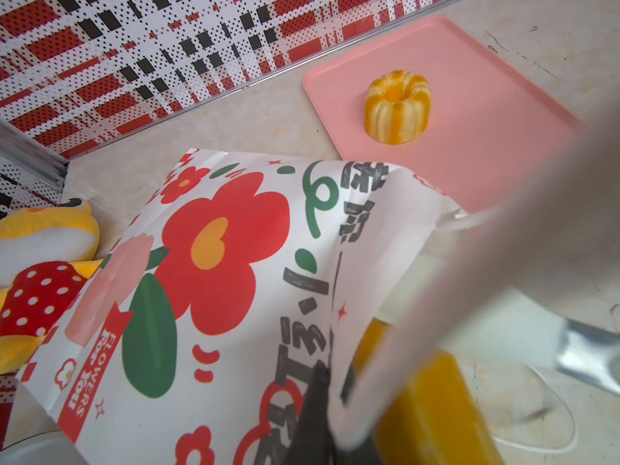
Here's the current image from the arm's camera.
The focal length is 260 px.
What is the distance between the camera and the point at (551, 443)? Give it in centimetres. 18.7 cm
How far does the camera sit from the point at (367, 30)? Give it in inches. 20.2 in
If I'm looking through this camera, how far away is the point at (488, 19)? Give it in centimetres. 41.0 cm
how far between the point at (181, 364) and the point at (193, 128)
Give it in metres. 0.429 m
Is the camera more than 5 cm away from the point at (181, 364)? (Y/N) Y
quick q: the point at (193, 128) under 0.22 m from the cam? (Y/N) N
